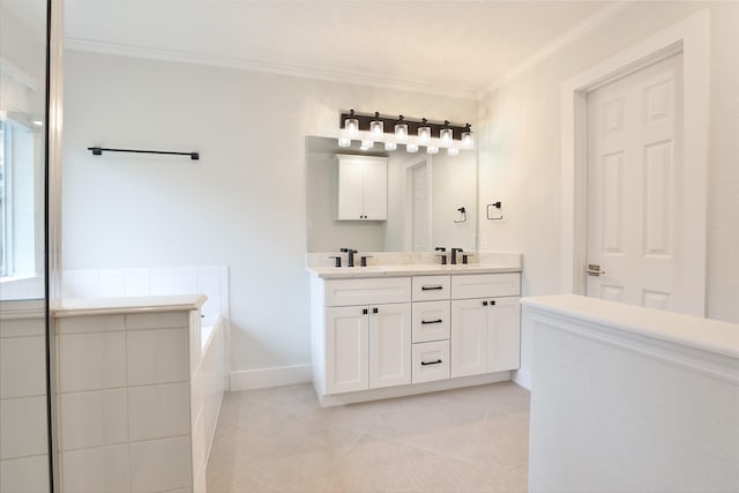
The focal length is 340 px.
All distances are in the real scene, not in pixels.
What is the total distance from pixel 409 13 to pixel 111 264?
2528mm

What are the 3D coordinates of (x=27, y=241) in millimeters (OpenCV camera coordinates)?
(-906, -12, 897)

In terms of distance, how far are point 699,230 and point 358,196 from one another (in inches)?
80.4

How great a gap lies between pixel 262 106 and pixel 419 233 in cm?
160

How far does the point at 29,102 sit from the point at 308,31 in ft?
5.59

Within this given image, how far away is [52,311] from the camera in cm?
93

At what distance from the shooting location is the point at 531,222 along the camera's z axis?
251cm

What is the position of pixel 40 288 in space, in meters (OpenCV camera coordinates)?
(-0.88, 0.11, 0.91)

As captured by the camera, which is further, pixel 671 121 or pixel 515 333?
pixel 515 333

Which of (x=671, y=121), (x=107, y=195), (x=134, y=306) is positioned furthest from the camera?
(x=107, y=195)

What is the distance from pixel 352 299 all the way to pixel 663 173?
6.05 feet

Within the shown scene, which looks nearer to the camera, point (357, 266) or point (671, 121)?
point (671, 121)

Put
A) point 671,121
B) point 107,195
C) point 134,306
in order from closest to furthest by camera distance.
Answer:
point 134,306, point 671,121, point 107,195

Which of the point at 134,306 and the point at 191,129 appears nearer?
the point at 134,306

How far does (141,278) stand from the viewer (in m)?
2.37

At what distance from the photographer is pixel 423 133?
2.86 m

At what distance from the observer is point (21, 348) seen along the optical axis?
0.88 meters

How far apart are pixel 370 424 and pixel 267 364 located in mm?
986

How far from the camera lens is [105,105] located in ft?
7.54

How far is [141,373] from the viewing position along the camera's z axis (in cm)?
101

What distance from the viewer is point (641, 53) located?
1781 mm

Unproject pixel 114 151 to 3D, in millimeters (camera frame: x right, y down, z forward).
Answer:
(-1731, -644, 2307)

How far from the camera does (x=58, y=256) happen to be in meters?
0.96
